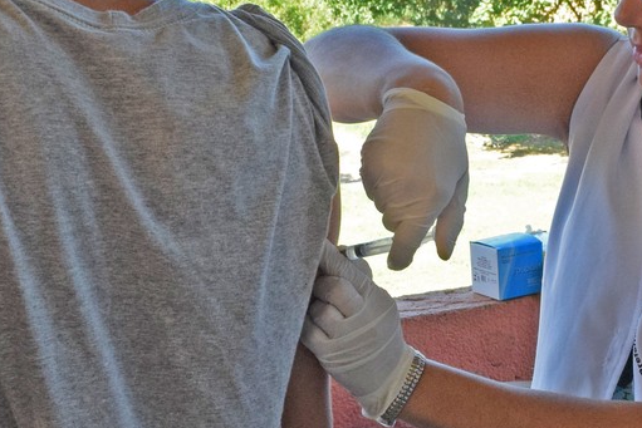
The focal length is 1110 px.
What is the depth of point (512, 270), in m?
2.877
